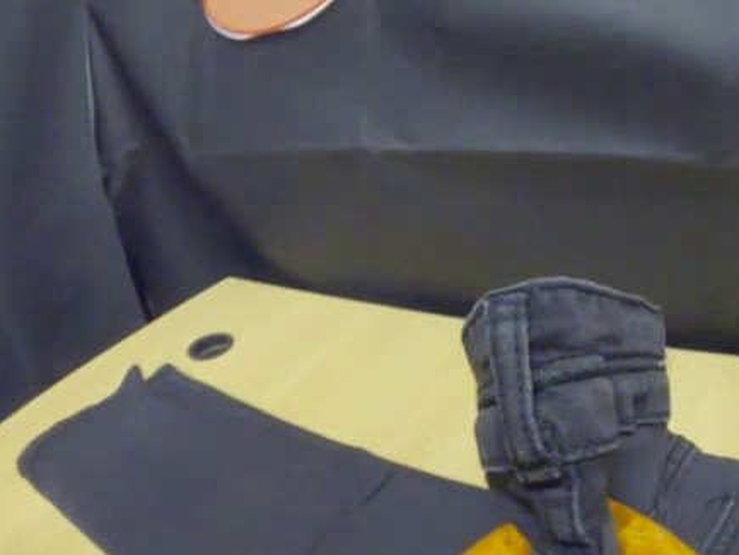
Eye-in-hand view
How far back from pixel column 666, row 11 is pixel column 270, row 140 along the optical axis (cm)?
about 33.1 cm
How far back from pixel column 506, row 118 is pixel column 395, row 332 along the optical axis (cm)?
about 12.3 cm
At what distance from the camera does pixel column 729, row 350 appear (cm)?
about 47.2 cm
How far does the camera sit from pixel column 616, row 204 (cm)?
about 47.3 cm
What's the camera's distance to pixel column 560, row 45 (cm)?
about 44.6 cm
